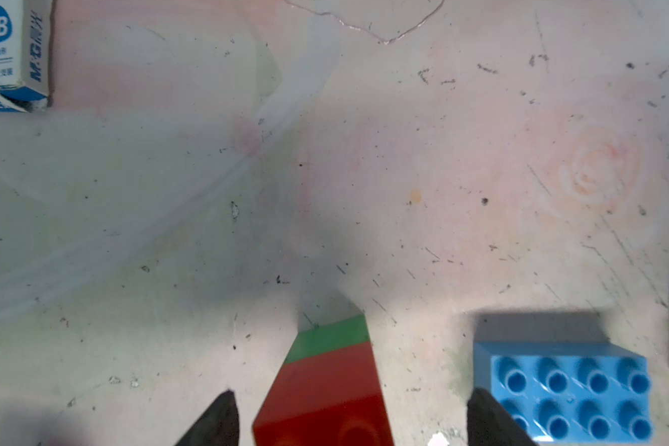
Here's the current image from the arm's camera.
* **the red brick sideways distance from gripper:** Left 6 mm.
